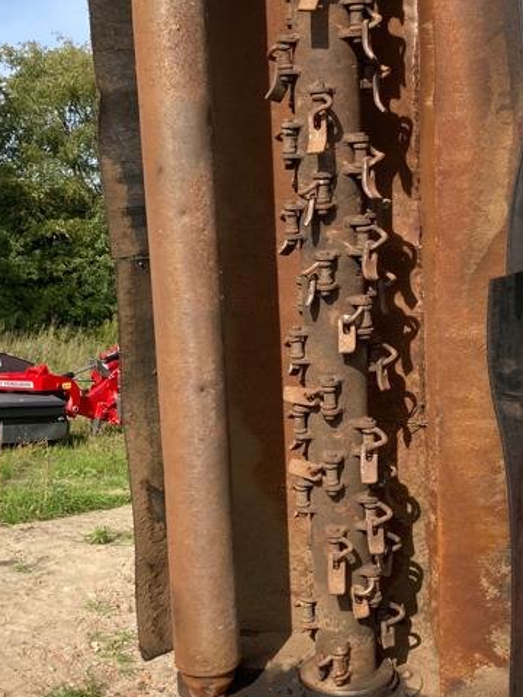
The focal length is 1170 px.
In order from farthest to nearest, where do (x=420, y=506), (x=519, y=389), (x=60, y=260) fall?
(x=60, y=260) → (x=420, y=506) → (x=519, y=389)

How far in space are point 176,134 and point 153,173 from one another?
0.10 m

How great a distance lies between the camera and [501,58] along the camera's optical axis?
2.45 meters

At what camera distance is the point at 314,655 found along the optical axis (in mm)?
2822

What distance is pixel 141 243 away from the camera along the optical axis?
9.22 feet

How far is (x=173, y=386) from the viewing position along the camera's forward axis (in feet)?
8.41

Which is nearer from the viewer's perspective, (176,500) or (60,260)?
(176,500)

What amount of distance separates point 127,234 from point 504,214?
91 centimetres

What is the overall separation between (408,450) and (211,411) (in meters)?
0.55

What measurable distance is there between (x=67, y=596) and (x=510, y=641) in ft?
13.9

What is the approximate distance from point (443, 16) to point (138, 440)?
1.23 metres

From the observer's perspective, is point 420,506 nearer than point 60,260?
Yes

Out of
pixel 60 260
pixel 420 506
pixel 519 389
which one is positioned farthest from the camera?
pixel 60 260

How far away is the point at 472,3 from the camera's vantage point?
2482 mm

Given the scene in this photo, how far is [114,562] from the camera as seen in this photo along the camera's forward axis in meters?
6.92

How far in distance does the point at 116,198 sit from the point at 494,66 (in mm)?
931

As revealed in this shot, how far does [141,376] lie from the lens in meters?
2.84

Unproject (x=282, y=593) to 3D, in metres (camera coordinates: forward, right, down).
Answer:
(3.01, 0.05, 0.63)

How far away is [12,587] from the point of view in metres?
6.39

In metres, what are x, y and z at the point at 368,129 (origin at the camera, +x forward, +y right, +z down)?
(2.74, 0.25, -0.51)

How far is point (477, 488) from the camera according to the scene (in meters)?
2.69

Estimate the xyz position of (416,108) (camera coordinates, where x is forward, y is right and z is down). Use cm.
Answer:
(271, 36, -56)

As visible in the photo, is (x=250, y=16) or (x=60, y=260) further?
(x=60, y=260)
